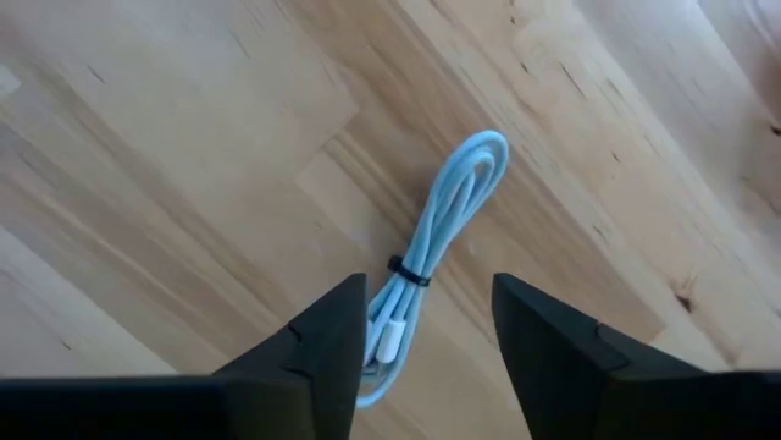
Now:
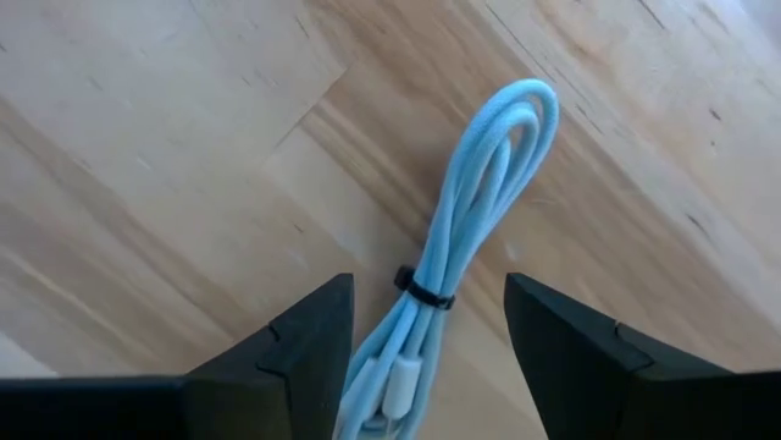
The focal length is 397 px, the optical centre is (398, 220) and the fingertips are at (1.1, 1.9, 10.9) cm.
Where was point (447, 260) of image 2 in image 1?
[427, 252]
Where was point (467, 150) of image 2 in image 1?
[445, 176]
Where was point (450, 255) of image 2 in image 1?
[429, 248]
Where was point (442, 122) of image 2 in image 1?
[427, 152]
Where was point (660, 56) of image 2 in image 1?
[580, 115]
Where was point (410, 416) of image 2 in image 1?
[395, 362]
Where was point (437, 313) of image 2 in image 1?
[418, 289]
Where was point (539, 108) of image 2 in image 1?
[496, 151]
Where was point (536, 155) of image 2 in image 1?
[491, 182]
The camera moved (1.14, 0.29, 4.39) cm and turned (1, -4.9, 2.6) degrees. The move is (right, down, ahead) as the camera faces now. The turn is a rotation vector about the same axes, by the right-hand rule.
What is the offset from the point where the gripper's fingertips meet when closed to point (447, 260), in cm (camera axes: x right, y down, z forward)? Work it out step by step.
Same point in image 1: (427, 252)
Lens distortion: small
Corrected for the turn = (427, 252) rotated by (-1, 4.9, -2.6) degrees = (463, 257)
Parallax in x = 463 - 447 = 16 px
Pixels from centre = 463 - 398 = 65 px
Depth = (focal length * move right - pixels from centre * move ahead) / parallax = (397 * 1.14 - 65 * 4.39) / 16 = (452.58 - 285.35) / 16 = 167.23 / 16 = 10.5 cm
Right of the camera = (x - centre x) * depth / focal length = (447 - 398) * 10.5 / 397 = 1.3 cm
Down from the camera = (y - centre y) * depth / focal length = (260 - 220) * 10.5 / 397 = 1.1 cm
From the fingertips = (right, down, depth) - fingertips = (1.3, 1.1, 10.5) - (1.1, 1.9, 10.9) = (0.2, -0.8, -0.4) cm
Between the fingers? yes
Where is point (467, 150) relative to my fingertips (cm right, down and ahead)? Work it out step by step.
Same point in image 1: (445, 176)
Lens distortion: small
Corrected for the turn = (445, 176) rotated by (-1, 4.9, -2.6) degrees = (478, 180)
Parallax in y = 180 - 150 = 30 px
Pixels from centre = 180 - 220 = -40 px
Depth = (focal length * move down - pixels from centre * move ahead) / parallax = (397 * 0.29 - (-40) * 4.39) / 30 = (115.13 - (-175.6)) / 30 = 290.73 / 30 = 9.7 cm
Right of the camera = (x - centre x) * depth / focal length = (467 - 398) * 9.7 / 397 = 1.7 cm
Down from the camera = (y - centre y) * depth / focal length = (150 - 220) * 9.7 / 397 = -1.7 cm
From the fingertips = (right, down, depth) - fingertips = (1.7, -1.7, 9.7) - (1.1, 1.9, 10.9) = (0.6, -3.6, -1.2) cm
Between the fingers? no
